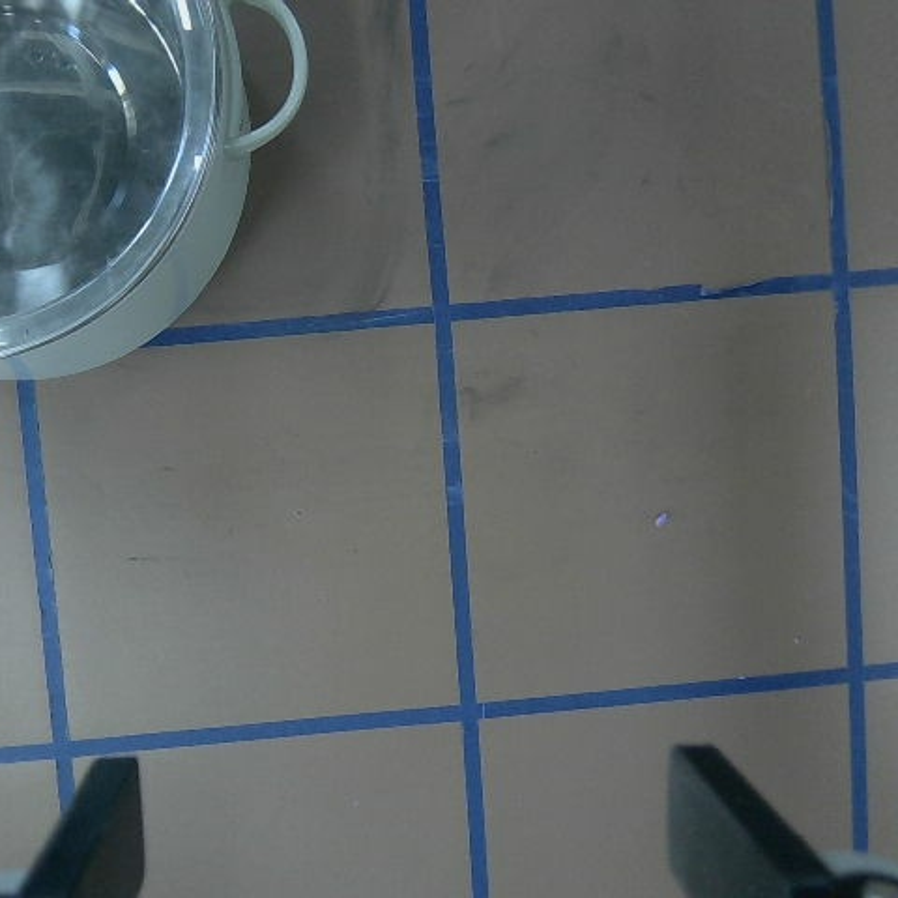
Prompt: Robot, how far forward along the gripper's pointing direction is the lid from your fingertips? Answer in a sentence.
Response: The lid is 11.7 inches ahead.

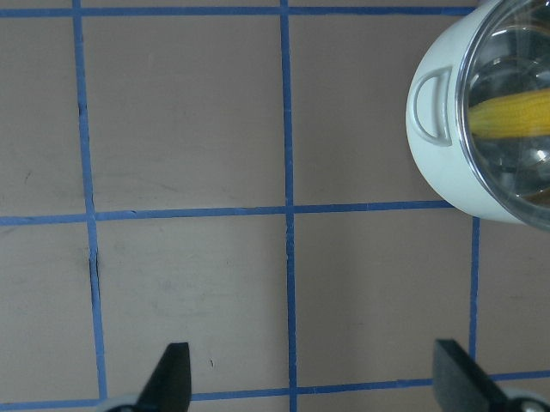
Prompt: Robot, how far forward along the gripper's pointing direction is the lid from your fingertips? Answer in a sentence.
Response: The lid is 12.3 inches ahead.

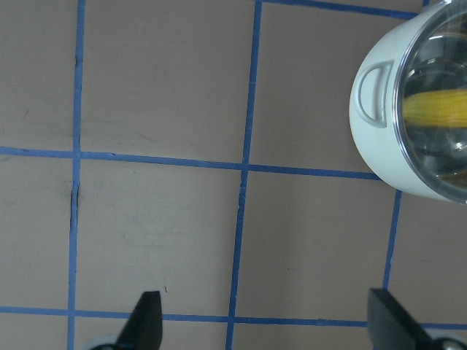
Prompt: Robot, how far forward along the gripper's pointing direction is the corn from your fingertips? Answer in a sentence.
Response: The corn is 10.6 inches ahead.

